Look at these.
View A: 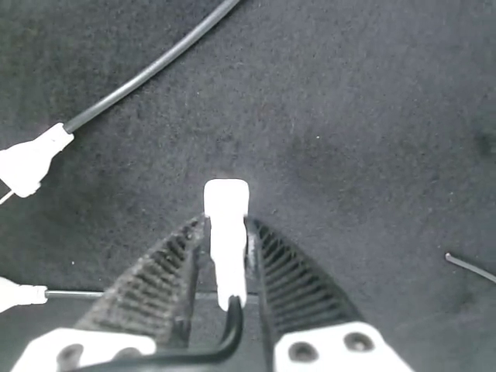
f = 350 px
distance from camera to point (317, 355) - 75 millimetres
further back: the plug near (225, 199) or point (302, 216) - point (302, 216)
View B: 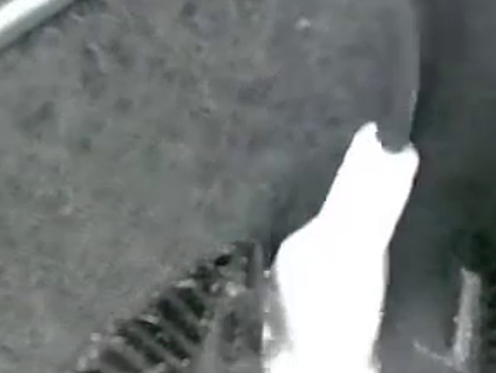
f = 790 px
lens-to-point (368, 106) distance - 103 millimetres
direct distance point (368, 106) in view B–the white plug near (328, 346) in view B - 38 millimetres
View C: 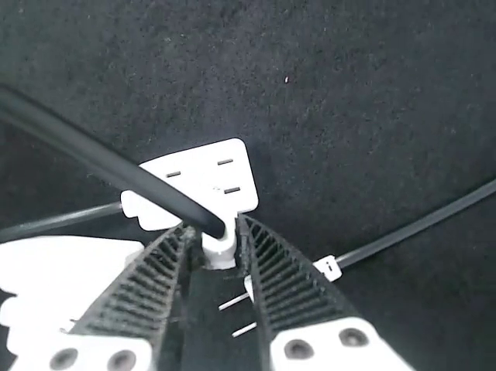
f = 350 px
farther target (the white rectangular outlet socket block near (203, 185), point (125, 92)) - point (125, 92)
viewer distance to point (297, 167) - 160 millimetres
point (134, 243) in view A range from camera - 190 millimetres
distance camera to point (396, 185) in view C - 157 millimetres
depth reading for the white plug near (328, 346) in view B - 118 millimetres
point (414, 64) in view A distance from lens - 165 millimetres
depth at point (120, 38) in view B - 104 millimetres
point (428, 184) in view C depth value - 156 millimetres
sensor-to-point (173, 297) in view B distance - 114 millimetres
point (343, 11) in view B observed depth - 95 millimetres
